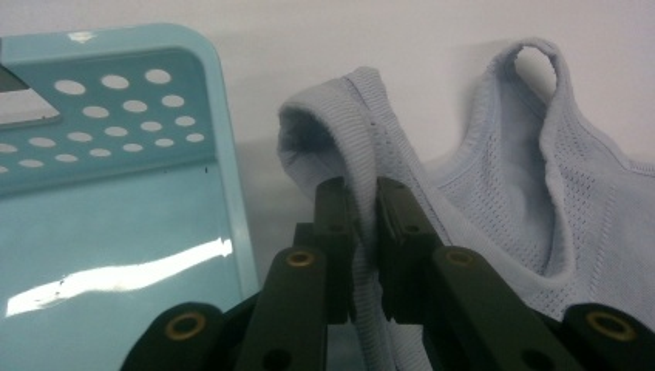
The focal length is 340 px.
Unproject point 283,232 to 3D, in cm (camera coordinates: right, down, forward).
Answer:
(-2.4, 2.5, 18.1)

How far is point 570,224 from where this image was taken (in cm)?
19.9

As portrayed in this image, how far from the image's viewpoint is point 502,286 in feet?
0.200

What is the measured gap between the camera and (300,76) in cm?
20.9

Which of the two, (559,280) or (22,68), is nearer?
(22,68)

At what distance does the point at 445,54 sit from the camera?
22.7 cm

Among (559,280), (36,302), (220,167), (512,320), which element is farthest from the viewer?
(559,280)

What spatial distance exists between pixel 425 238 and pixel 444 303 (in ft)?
0.052

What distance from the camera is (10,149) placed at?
14.0 centimetres

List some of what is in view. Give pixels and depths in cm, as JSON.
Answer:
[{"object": "shoulder strap", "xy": [340, 130], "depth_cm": 9.6}]

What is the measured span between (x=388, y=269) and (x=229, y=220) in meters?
0.046

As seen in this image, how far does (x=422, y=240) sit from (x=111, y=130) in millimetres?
137

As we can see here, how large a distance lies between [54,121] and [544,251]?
0.817 feet

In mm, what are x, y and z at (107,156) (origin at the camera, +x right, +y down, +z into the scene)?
(-107, -14, 161)

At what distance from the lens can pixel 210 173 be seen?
0.183 metres

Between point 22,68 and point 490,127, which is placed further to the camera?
point 490,127

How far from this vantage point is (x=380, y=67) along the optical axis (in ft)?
0.715

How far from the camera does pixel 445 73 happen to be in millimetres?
222
